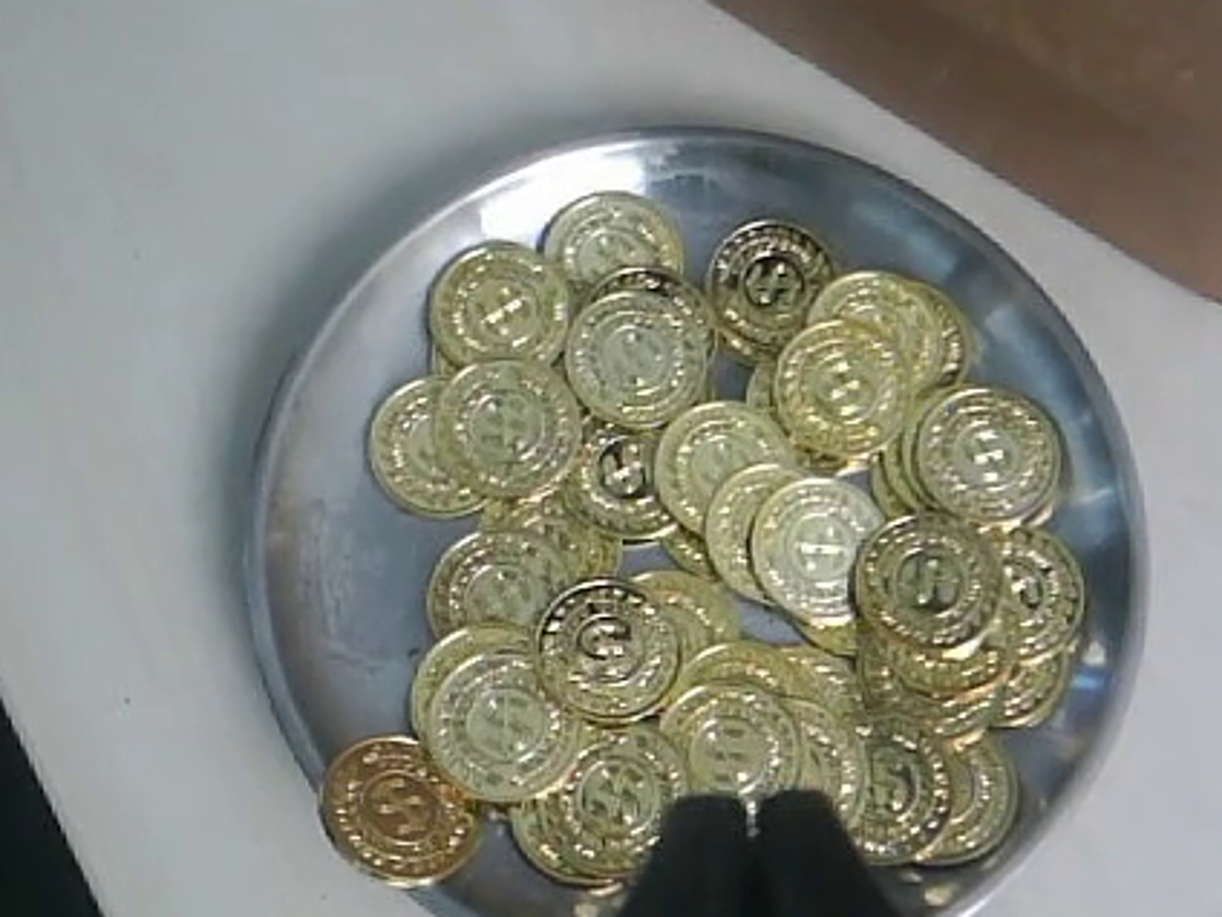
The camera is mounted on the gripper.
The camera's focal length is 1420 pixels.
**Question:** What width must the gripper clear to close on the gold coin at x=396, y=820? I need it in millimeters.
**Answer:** About 23 mm

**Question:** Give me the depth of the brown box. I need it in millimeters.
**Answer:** About 295 mm

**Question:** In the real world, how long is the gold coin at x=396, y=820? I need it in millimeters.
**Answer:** About 34 mm

